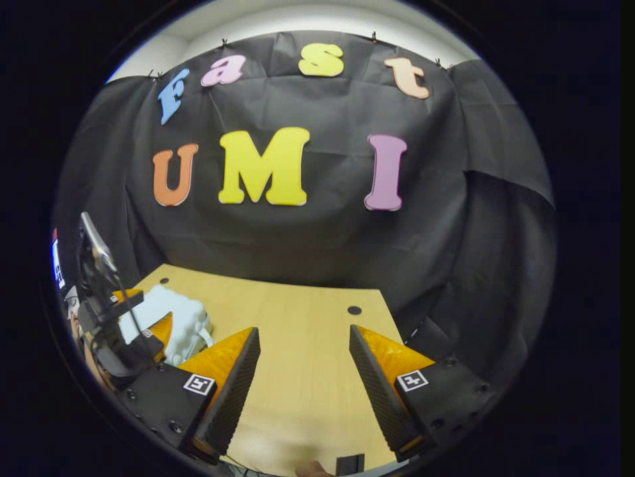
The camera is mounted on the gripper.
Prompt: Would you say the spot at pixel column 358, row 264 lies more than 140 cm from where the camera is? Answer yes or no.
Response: No.

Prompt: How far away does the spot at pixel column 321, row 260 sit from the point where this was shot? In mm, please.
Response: Somewhere near 852 mm.

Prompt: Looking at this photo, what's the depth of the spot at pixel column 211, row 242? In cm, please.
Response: About 85.8 cm from the camera.

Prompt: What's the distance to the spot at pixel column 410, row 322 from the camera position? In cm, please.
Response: Approximately 104.1 cm.

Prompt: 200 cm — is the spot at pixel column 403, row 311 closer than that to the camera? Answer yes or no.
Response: Yes.

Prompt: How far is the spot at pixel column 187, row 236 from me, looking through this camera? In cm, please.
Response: The camera is 87.5 cm from the spot at pixel column 187, row 236.

